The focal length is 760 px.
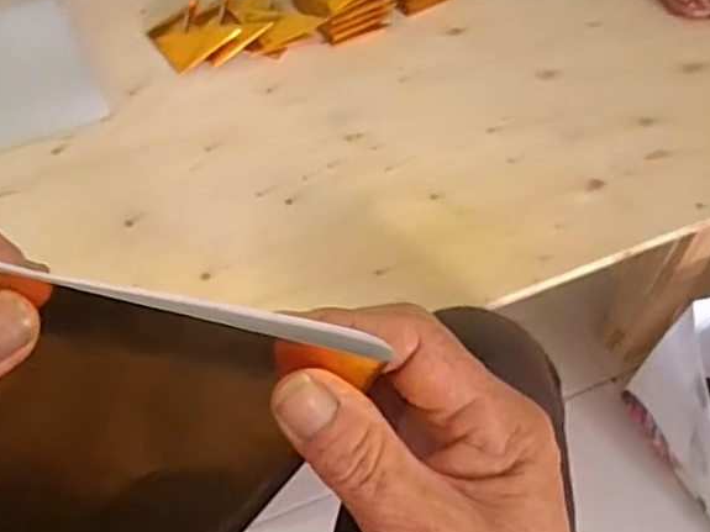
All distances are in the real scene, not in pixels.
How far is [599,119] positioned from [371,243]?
0.292 meters

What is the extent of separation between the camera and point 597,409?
108.7 centimetres

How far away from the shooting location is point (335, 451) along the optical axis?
193 millimetres

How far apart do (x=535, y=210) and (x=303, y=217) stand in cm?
20.6

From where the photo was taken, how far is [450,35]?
862 mm

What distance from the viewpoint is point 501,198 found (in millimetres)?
698

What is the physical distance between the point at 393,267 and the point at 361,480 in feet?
1.477

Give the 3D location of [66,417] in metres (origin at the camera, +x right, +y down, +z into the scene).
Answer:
(-0.176, 0.092, 0.455)

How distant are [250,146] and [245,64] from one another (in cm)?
12.4

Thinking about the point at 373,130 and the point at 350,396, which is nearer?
the point at 350,396

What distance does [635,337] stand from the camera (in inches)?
41.61

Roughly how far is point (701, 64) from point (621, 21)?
0.105m

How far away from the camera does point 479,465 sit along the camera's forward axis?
208 mm

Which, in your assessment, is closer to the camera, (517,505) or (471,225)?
(517,505)

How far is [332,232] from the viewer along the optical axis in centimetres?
65.7

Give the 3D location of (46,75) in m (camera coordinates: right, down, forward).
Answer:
(-0.319, -0.197, 0.761)

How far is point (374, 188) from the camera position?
69.3cm

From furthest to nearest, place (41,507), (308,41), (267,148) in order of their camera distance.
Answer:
(308,41)
(267,148)
(41,507)

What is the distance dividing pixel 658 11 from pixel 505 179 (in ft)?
1.192

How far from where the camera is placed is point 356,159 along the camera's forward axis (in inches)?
28.05

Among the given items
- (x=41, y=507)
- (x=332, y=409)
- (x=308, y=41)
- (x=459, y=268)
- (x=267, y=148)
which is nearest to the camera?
(x=332, y=409)

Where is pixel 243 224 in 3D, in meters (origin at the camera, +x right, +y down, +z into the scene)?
(-0.098, -0.037, 0.660)

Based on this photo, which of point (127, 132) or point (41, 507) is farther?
point (127, 132)
